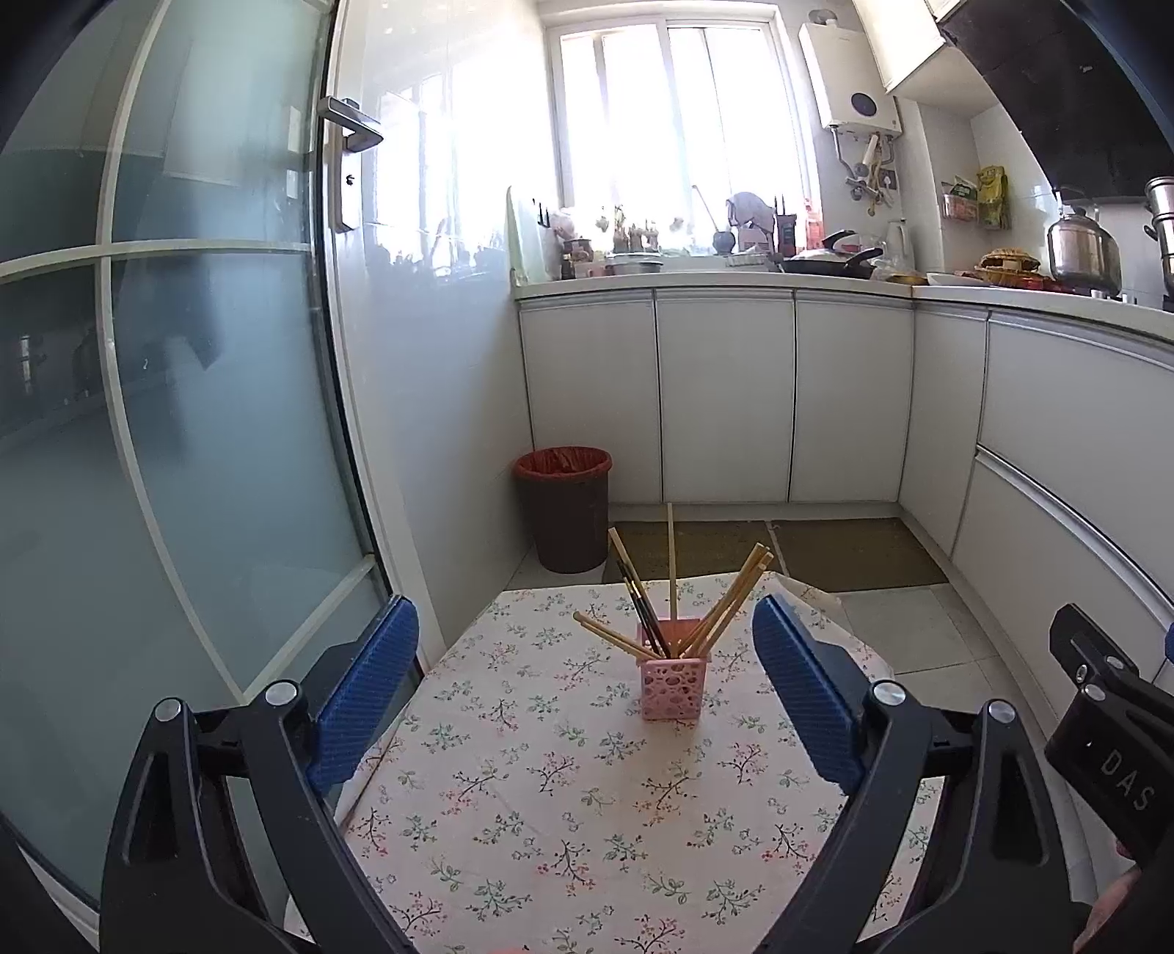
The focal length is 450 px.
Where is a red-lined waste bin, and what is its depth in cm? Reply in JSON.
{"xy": [563, 507], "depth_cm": 115.2}
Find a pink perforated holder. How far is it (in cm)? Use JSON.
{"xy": [670, 690], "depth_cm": 44.3}
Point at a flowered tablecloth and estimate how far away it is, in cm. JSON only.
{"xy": [558, 800], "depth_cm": 36.7}
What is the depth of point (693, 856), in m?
0.293
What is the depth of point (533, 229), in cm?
132.2
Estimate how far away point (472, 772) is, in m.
0.402
